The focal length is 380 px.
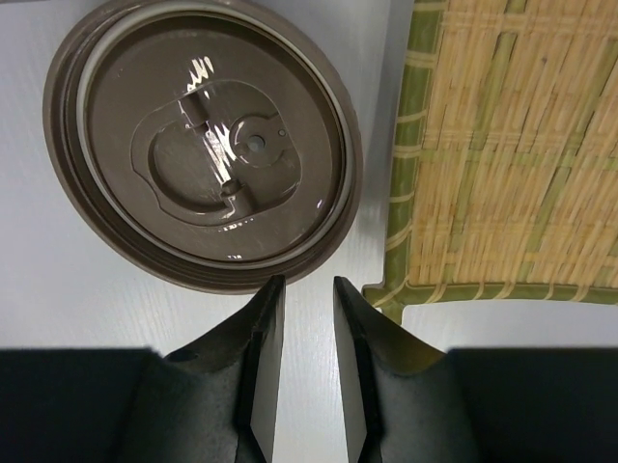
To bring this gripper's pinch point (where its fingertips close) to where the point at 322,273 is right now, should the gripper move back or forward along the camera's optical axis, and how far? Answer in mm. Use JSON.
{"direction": "forward", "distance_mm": 32}

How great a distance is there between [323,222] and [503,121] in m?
0.075

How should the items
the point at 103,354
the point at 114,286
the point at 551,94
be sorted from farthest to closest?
the point at 114,286 > the point at 551,94 > the point at 103,354

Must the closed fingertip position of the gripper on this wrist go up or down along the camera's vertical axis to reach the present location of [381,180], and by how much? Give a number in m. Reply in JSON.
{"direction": "up", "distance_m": 0.041}

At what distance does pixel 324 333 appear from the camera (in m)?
0.204

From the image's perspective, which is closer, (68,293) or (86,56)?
(86,56)

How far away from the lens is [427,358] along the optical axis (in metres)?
0.071

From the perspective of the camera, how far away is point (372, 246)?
171 mm

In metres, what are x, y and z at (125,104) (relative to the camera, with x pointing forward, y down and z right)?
(0.136, -0.048, -0.068)

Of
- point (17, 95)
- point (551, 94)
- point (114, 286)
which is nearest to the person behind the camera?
point (551, 94)

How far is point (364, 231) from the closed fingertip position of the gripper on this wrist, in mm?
37

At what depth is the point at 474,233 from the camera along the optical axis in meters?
0.150

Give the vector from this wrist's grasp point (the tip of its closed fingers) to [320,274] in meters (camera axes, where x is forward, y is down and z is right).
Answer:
(0.033, -0.001, 0.005)

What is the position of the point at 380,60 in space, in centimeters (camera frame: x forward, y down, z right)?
(12.8, -6.0, 2.3)

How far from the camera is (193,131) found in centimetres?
14.5

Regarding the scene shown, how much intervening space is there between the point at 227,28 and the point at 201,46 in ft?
0.037

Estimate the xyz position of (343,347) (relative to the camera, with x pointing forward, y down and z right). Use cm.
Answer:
(11.2, 3.3, 0.9)

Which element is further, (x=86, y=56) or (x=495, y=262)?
(x=495, y=262)

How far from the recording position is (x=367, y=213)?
16.1 cm

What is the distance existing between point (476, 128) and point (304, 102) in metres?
0.060

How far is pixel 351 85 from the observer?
5.25 inches

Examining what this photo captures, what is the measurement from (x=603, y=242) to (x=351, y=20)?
0.132 meters

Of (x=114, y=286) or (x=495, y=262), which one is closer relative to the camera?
(x=495, y=262)

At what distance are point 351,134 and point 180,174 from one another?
0.072 metres

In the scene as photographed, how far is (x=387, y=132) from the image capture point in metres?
0.142

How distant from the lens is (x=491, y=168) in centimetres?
13.8

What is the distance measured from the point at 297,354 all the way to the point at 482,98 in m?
0.159
